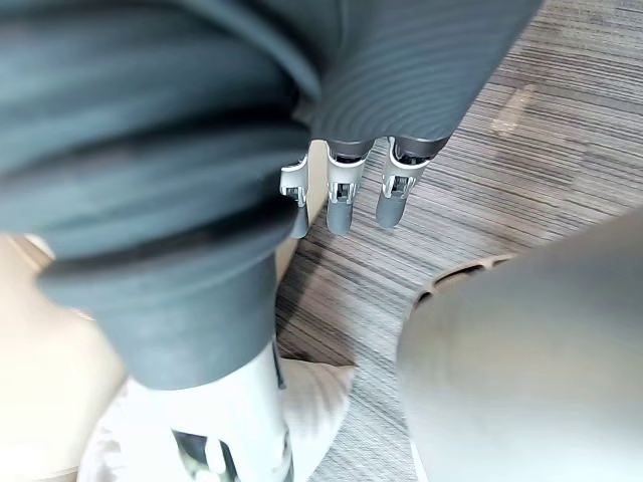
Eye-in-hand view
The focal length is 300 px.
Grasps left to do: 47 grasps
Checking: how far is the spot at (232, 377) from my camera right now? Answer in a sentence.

The spot at (232, 377) appears at a camera distance of 0.074 m.

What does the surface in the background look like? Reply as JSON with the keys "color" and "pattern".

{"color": "grey-brown", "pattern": "fine streaks"}

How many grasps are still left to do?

47 grasps

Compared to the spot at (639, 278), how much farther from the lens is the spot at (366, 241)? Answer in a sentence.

The depth gap between the spot at (639, 278) and the farther spot at (366, 241) is 0.503 m.

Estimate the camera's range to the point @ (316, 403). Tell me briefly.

The depth at the point @ (316, 403) is 0.485 m.

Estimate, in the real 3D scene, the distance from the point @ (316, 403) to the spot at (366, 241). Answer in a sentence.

Going straight from the point @ (316, 403) to the spot at (366, 241) covers 0.293 m.

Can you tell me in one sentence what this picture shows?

It is a close-up view of part of a robot with a dark ribbed sleeve and jointed grey fingers above a streaky grey-brown surface.

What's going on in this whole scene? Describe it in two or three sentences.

A blurry, dark ribbed robot part fills the upper left, and three jointed fingertips stick out near the middle. Behind them is a grey-brown surface with fine streaks. A pale rounded shape blurs into the lower right, and some whitish fabric shows near the bottom.

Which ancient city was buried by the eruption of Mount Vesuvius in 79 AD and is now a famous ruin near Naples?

Pompeii was buried by that eruption.

